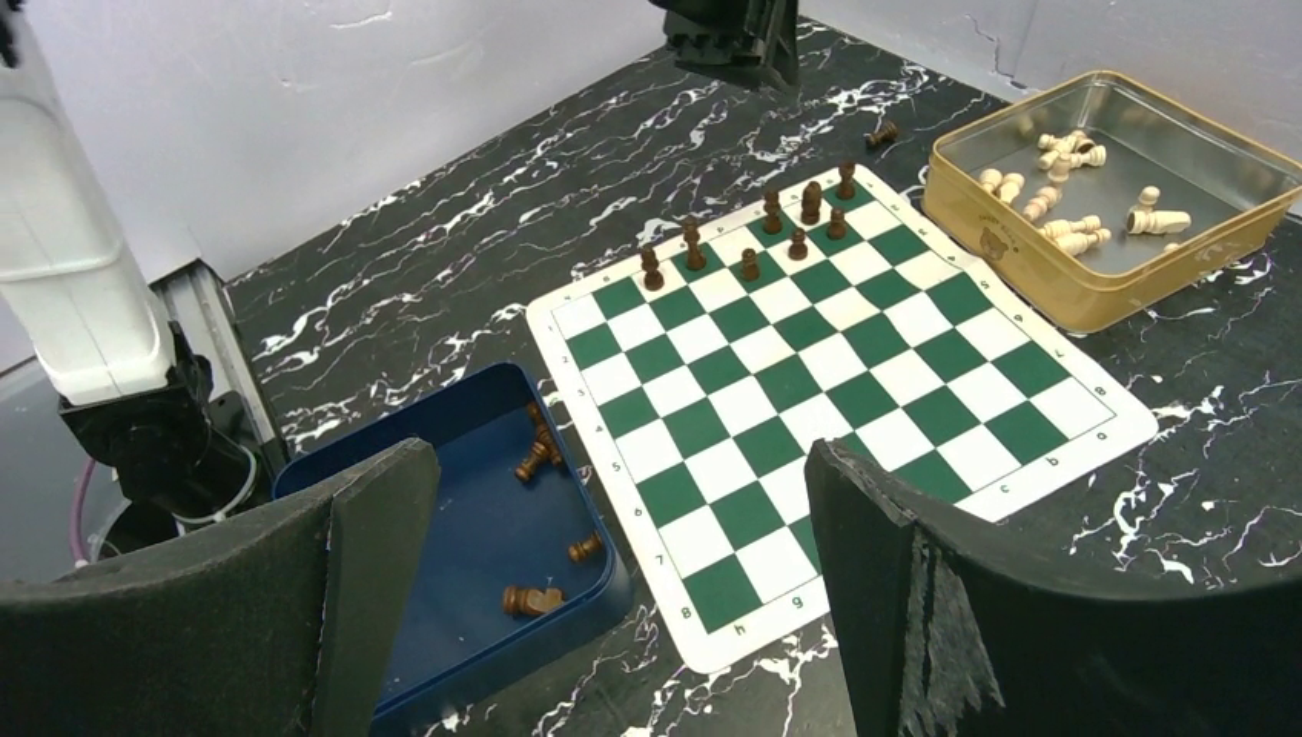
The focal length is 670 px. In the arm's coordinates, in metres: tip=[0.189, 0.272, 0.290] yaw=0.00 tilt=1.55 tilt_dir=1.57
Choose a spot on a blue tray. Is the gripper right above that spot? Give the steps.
Blue tray: at (508, 522)
Going straight down, the gripper lands at: (728, 718)
Gap right in the picture ≈ -0.137 m
Gap up in the picture ≈ 0.127 m
Picture right, in the arm's axes = (cos(yaw), sin(yaw)) = (cos(0.00), sin(0.00)) = (1.000, 0.000)
Picture up, in the arm's axes = (-sin(yaw), cos(yaw)) = (0.000, 1.000)
Move = gap right · picture right + gap up · picture up = -0.137 · (1.000, 0.000) + 0.127 · (0.000, 1.000) = (-0.137, 0.127) m
Goal = tip + move = (0.189, 0.272) + (-0.137, 0.127) = (0.052, 0.399) m
Length of the move = √((-0.137)² + 0.127²) = 0.187 m
Lined up (within 0.02 m)? 0.187 ≥ 0.02, so no
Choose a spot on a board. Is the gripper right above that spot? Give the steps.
Board: at (879, 349)
Going straight down, the gripper lands at: (728, 718)
Gap right in the picture ≈ 0.131 m
Gap up in the picture ≈ 0.236 m
Picture right, in the arm's axes = (cos(yaw), sin(yaw)) = (cos(0.00), sin(0.00)) = (1.000, 0.000)
Picture up, in the arm's axes = (-sin(yaw), cos(yaw)) = (0.000, 1.000)
Move = gap right · picture right + gap up · picture up = 0.131 · (1.000, 0.000) + 0.236 · (0.000, 1.000) = (0.131, 0.236) m
Goal = tip + move = (0.189, 0.272) + (0.131, 0.236) = (0.320, 0.508) m
Length of the move = √(0.131² + 0.236²) = 0.270 m
Lined up (within 0.02 m)? 0.270 ≥ 0.02, so no
